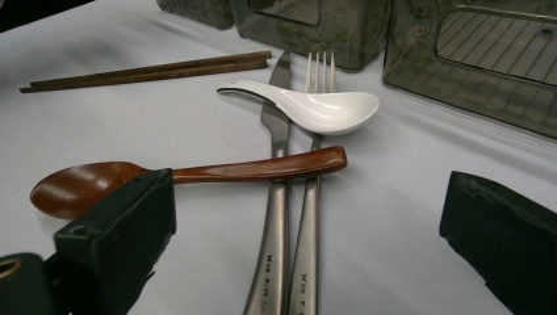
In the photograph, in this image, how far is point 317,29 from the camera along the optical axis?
22.3 centimetres

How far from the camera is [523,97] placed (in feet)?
0.510

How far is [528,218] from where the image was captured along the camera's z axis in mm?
62

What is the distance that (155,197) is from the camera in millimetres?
73

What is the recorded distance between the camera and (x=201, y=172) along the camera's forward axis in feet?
0.517

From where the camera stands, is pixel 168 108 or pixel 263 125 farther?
pixel 168 108

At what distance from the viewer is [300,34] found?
239 mm

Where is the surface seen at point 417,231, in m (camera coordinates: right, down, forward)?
(0.065, 0.035, 0.132)

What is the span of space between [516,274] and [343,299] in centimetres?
6.7

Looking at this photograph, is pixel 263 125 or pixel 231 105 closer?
pixel 263 125

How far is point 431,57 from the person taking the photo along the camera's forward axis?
0.175 metres

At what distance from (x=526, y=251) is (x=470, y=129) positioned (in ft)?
0.423

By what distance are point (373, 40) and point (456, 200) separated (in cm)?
17.4

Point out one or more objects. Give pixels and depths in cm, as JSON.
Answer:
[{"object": "dark wooden spoon", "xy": [184, 177], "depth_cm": 15.7}, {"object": "white ceramic spoon", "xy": [315, 108], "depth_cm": 18.4}]

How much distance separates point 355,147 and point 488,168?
0.070m

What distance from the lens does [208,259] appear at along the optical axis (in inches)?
5.43

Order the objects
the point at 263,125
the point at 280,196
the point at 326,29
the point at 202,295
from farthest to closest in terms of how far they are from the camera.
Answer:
the point at 326,29 > the point at 263,125 > the point at 280,196 > the point at 202,295

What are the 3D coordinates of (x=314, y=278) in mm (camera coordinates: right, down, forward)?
(16, 52, 123)
